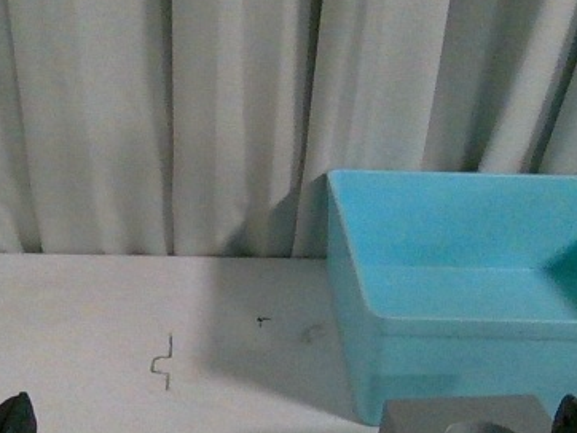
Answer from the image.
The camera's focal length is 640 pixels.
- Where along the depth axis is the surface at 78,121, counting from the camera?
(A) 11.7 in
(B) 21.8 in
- B
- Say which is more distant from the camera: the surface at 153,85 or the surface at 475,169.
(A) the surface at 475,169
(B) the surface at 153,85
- A
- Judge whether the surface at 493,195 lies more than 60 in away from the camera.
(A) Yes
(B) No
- B
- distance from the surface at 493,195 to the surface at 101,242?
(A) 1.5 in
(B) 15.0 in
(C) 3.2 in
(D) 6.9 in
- B
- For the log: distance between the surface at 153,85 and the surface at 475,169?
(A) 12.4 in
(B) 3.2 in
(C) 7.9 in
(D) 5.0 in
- A
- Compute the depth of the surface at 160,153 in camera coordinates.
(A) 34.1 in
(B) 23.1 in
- B
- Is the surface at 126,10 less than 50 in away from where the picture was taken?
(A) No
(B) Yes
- B
